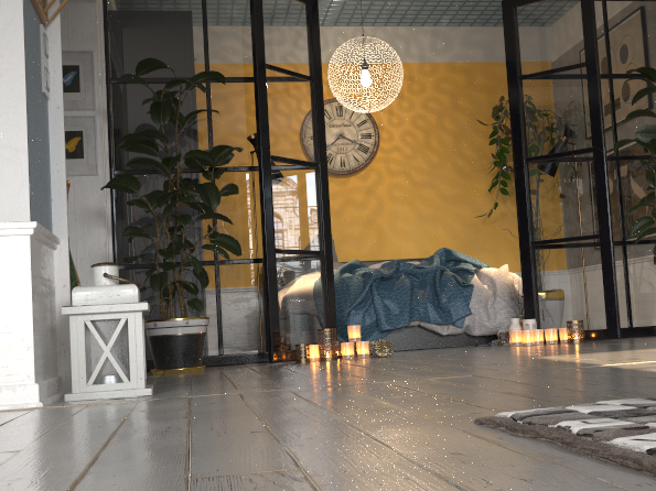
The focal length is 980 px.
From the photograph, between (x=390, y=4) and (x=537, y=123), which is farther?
(x=390, y=4)

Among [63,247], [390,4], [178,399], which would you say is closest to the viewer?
[178,399]

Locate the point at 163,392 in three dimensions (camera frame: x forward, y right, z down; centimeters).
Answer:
(356, -59, 53)

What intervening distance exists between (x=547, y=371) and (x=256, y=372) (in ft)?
6.17

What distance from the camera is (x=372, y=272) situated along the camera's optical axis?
6667mm

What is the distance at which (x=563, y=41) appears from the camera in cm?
623

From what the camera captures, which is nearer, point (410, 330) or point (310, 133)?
point (310, 133)

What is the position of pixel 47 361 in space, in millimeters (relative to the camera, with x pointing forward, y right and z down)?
(3497, -977, 408)

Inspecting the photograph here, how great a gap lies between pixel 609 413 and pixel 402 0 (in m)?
7.24

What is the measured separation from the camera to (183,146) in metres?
6.12

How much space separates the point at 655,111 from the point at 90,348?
4.57m

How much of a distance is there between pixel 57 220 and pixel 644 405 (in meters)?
2.68

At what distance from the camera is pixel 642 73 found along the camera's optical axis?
20.0ft

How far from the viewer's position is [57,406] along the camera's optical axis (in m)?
3.14

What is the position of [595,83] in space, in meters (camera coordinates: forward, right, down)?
(6.07, 1.69, -1.03)

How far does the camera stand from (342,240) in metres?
8.90

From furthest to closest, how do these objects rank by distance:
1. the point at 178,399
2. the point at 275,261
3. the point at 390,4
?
the point at 390,4, the point at 275,261, the point at 178,399

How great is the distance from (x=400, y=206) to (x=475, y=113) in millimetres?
1162

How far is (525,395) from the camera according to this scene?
2353 millimetres

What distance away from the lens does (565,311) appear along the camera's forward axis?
617 cm

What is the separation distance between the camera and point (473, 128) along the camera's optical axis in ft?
30.1

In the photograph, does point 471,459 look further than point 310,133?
No

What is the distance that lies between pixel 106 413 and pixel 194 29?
391 cm
